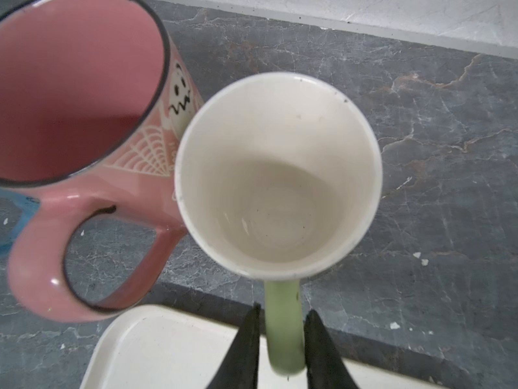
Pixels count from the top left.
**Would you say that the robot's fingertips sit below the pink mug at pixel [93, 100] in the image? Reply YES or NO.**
YES

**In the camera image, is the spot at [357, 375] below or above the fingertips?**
below

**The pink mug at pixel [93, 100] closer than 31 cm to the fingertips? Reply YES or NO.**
YES

